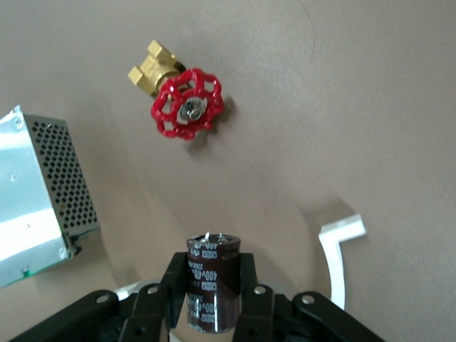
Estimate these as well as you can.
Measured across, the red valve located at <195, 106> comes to 47 millimetres.
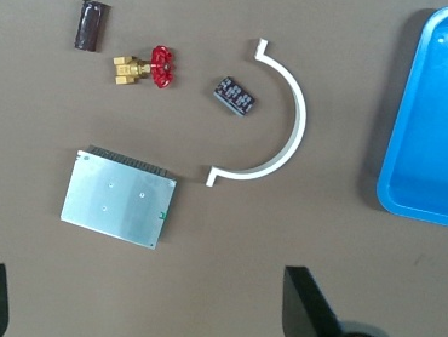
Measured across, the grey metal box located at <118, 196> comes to 128 millimetres.
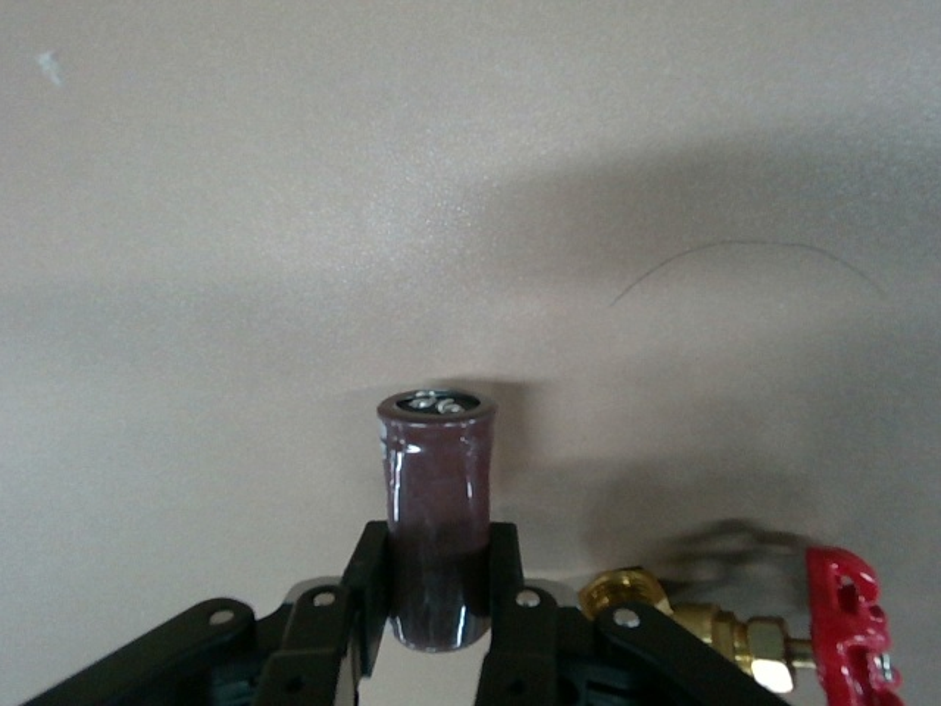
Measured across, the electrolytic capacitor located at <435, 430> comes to 25 millimetres.
